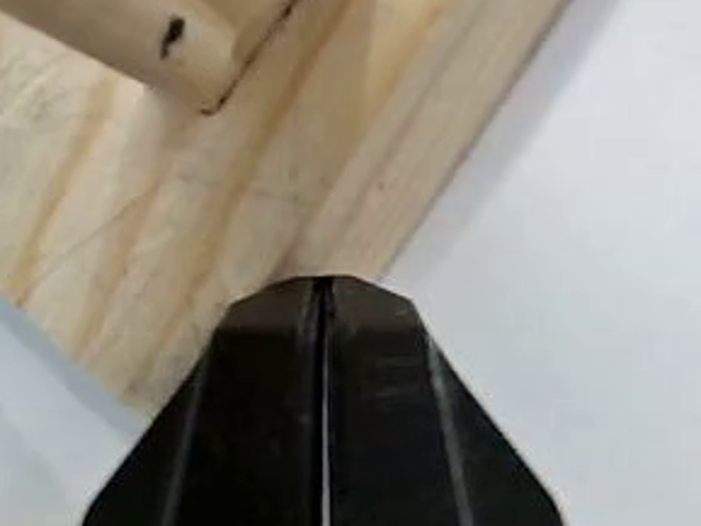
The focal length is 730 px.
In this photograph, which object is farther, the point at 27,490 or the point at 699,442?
the point at 27,490

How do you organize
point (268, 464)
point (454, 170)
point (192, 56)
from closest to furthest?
point (268, 464) < point (192, 56) < point (454, 170)

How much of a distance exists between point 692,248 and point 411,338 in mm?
38

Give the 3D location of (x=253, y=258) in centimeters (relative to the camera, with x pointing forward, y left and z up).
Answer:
(8.9, 1.2, 0.1)

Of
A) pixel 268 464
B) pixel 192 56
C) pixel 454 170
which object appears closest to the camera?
pixel 268 464

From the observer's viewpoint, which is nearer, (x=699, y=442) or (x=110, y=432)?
(x=699, y=442)

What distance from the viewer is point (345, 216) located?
91 mm

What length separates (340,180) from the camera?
8.7 centimetres

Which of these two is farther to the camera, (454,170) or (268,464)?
(454,170)

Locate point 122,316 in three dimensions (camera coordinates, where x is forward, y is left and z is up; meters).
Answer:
(0.094, 0.030, -0.007)

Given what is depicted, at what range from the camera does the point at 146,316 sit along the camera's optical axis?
92 mm

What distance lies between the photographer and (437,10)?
0.09 m

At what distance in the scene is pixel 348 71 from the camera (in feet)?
0.29

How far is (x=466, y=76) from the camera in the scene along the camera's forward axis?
0.319ft

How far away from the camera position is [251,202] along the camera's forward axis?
0.09m

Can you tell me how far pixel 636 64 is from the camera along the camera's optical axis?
0.10m

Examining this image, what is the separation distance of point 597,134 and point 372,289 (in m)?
0.04

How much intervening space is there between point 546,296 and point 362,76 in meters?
0.04

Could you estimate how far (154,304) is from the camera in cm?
9.2

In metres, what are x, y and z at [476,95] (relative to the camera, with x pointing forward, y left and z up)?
(0.102, -0.017, 0.023)

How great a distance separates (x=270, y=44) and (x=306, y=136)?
0.01m

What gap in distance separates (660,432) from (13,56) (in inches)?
3.95
